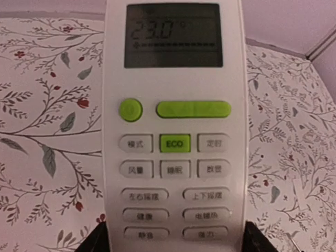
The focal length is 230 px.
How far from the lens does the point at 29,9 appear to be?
331mm

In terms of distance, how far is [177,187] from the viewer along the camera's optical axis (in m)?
0.082

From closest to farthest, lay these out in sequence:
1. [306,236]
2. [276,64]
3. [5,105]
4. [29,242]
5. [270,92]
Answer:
[29,242] → [5,105] → [306,236] → [270,92] → [276,64]

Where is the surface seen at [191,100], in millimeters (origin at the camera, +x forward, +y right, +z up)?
(82, 8, 9)

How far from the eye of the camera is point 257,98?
437 millimetres

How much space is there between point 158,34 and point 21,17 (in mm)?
365

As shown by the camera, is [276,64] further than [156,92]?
Yes

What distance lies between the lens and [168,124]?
8.2 cm

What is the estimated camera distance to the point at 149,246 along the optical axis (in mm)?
83

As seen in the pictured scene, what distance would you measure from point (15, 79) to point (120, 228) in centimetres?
27.9

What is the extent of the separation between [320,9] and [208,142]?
69.2cm

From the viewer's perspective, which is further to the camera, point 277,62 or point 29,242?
point 277,62

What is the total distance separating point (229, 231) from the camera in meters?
0.083

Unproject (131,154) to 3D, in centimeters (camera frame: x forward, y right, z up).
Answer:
(8.2, -1.3, -1.0)

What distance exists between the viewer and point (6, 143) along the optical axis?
22.7 cm

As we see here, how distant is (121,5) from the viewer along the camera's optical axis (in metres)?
0.081
